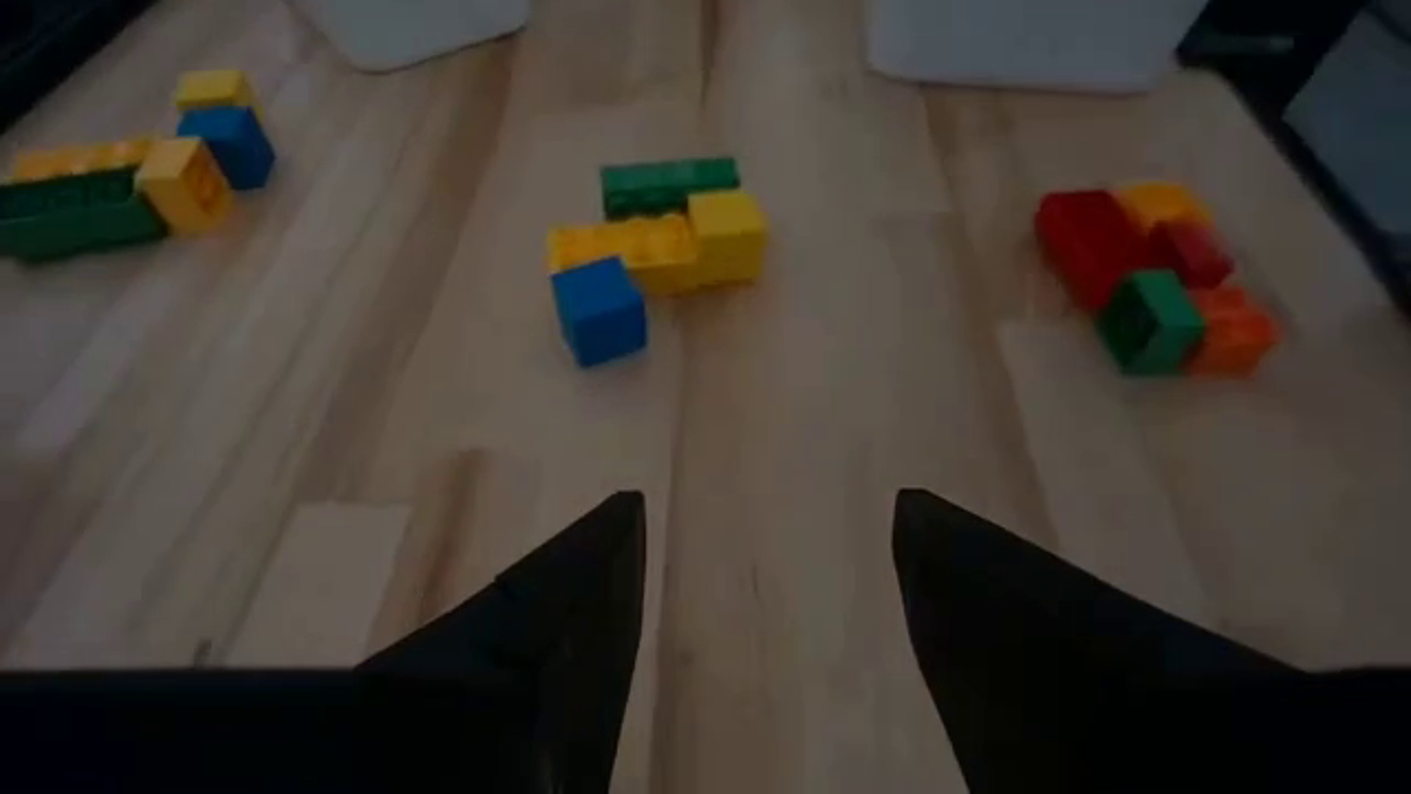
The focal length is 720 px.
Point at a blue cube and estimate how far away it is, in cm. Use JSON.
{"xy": [600, 305], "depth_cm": 28.0}
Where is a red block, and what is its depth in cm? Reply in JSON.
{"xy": [1094, 243], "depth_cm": 31.8}
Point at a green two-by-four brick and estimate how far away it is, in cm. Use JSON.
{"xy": [80, 212], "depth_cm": 32.1}
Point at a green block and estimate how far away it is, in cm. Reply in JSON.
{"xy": [1149, 320], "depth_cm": 28.4}
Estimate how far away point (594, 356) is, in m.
0.294
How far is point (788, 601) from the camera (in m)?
0.239
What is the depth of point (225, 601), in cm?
23.5
